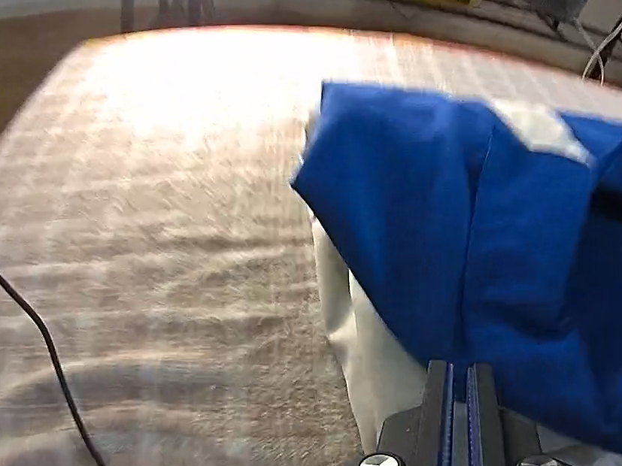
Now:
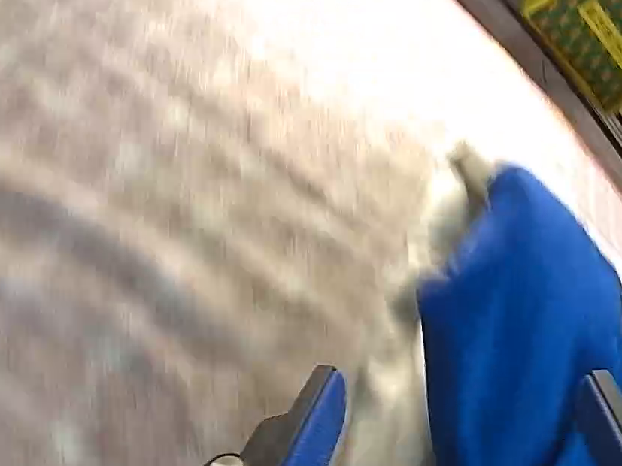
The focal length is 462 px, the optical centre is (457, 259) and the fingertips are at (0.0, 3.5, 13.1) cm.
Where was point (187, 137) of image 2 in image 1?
[113, 274]
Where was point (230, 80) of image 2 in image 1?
[119, 218]
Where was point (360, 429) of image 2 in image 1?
[347, 375]
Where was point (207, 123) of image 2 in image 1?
[121, 256]
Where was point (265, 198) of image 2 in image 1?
[189, 271]
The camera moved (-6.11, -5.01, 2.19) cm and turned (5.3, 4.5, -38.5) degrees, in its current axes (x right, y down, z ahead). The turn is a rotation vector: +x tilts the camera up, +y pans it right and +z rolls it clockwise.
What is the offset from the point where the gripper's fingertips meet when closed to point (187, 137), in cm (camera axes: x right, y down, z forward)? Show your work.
Match in image 1: (113, 274)
Lens distortion: too large to triangulate
Depth ≈ 19.1 cm
Right of the camera ≈ -13.1 cm
Down from the camera ≈ -5.9 cm
From the fingertips = (right, down, depth) − fingertips = (-13.1, -5.9, 19.1) − (0.0, 3.5, 13.1) = (-13.1, -9.4, 6.0) cm
Between the fingers? no
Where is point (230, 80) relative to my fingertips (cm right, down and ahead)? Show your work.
Match in image 1: (119, 218)
Lens distortion: too large to triangulate
Depth ≈ 22.1 cm
Right of the camera ≈ -12.7 cm
Down from the camera ≈ -10.0 cm
From the fingertips = (right, down, depth) − fingertips = (-12.7, -10.0, 22.1) − (0.0, 3.5, 13.1) = (-12.7, -13.5, 9.0) cm
Between the fingers? no
